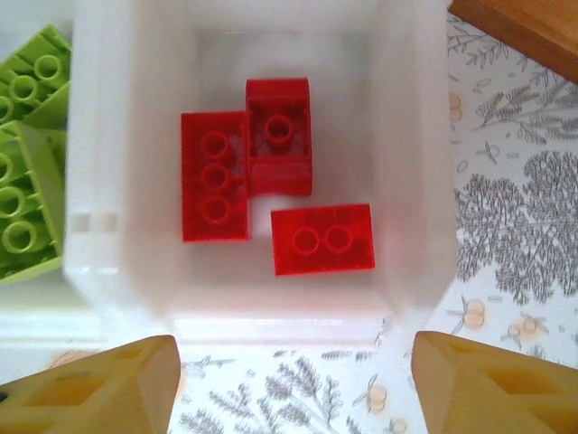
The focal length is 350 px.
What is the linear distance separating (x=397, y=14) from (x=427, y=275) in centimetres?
10.6

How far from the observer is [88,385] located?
7.1 centimetres

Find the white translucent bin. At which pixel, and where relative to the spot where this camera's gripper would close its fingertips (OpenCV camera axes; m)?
[415,181], offset (0.043, -0.048, 0.031)

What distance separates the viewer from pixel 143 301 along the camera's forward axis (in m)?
0.132

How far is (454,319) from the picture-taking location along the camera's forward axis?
0.624 feet

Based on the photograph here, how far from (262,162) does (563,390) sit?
0.139 m

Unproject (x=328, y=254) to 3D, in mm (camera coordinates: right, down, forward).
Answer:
(18, 18, 171)

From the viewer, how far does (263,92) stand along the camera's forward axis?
17.7 cm

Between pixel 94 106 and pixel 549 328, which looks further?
pixel 549 328

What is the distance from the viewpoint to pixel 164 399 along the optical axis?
0.279ft

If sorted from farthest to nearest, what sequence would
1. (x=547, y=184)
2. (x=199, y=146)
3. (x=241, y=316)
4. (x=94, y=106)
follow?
(x=547, y=184) > (x=199, y=146) > (x=241, y=316) > (x=94, y=106)

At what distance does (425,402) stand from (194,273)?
0.135m

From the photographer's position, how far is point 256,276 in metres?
0.192

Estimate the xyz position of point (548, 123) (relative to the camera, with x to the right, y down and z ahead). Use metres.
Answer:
(0.146, -0.053, 0.197)

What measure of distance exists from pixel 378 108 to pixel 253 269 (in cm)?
10.7

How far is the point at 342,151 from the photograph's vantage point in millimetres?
195

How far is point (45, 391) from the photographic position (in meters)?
0.065

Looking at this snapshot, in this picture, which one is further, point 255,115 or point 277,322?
point 255,115
